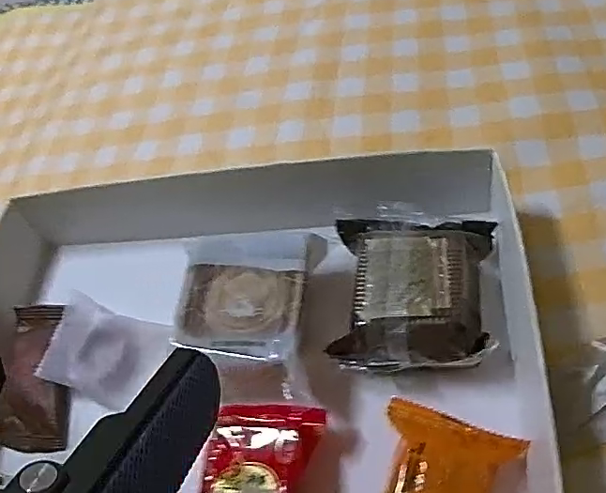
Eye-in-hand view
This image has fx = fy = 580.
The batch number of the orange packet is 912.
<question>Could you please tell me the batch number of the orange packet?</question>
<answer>Batch number 912</answer>
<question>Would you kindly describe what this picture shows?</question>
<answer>An open white box holding several individually wrapped items sits on a yellow and white cloth, with part of a black gripper in the foreground.</answer>
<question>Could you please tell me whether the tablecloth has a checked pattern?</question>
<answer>Yes, the tablecloth has a checked pattern.</answer>
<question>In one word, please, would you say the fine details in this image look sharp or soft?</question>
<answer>Soft</answer>
<question>Please report the distance between the lens and the red packet seen at (251,485).</question>
<answer>The image puts the red packet seen at (251,485) at a depth of 234 mm.</answer>
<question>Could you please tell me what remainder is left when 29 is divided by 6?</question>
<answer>The remainder is 5.</answer>
<question>distance from camera to the dark foil packet seen at (415,298)?</question>
<answer>The range from the camera to the dark foil packet seen at (415,298) is 256 mm.</answer>
